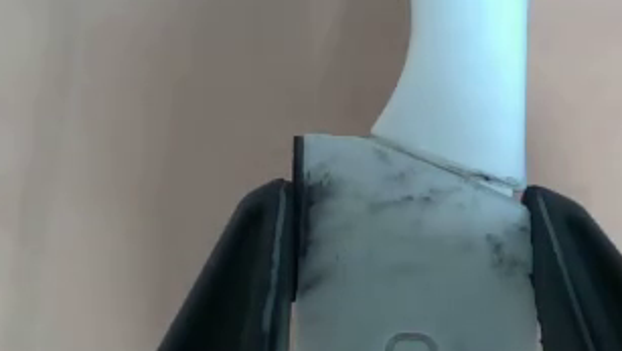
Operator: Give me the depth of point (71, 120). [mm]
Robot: 176 millimeters
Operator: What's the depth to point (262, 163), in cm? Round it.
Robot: 17 centimeters
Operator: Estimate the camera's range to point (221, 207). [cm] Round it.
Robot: 16 centimeters
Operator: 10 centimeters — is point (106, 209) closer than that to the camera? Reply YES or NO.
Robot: NO
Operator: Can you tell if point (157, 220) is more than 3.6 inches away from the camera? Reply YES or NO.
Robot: YES
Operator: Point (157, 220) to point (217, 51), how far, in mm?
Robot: 49 millimeters
